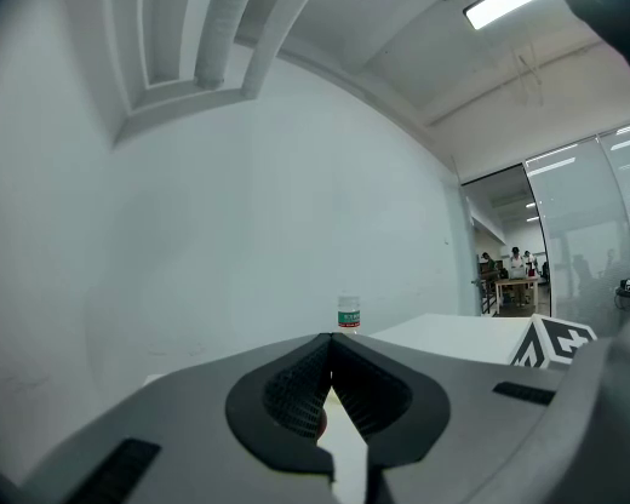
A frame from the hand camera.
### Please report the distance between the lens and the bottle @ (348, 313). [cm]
31.6 cm.

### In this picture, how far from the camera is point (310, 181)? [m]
0.842 m.

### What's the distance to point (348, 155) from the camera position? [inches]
39.4 in.

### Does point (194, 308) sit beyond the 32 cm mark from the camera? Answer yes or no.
Yes.

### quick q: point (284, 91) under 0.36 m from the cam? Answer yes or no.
No.

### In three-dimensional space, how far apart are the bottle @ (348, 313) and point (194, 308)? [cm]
51.3 cm.

